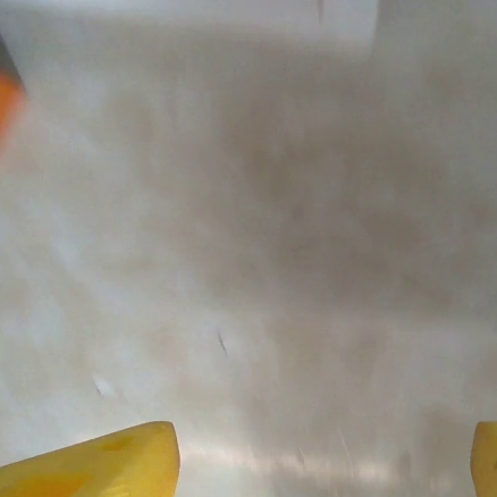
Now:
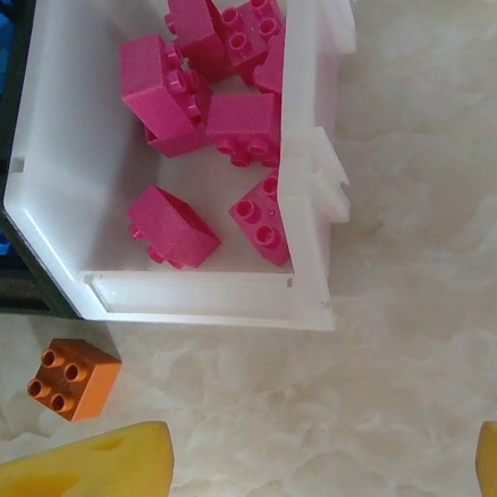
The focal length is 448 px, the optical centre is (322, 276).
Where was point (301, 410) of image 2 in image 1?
[291, 178]
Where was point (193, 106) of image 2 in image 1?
out of view
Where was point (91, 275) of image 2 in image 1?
out of view
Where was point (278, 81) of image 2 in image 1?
out of view
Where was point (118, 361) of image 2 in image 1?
[20, 87]
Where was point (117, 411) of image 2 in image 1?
[19, 160]
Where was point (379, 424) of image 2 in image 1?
[392, 205]
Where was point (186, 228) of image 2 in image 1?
out of view
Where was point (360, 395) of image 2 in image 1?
[372, 166]
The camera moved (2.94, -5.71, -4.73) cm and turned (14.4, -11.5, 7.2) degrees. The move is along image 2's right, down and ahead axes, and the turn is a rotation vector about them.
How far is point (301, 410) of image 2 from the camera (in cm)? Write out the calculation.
Match in image 1: (291, 178)
Lens distortion: small
Corrected for the turn = (291, 178) rotated by (-14.4, 11.5, -7.2) degrees = (376, 291)
Parallax in y = 291 − 410 = -119 px
Pixels from centre = 291 − 276 = 15 px
Depth = (focal length × move down − pixels from centre × move ahead) ÷ parallax = (448 × (-5.71) − 15 × (-4.73)) ÷ (-119) = (-2558.08 − (-70.95)) ÷ (-119) = -2487.13 ÷ (-119) = 20.9 cm
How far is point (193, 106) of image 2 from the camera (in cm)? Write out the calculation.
Match in image 1: out of view, so can't triangulate
Depth by eye ≈ 20.4 cm
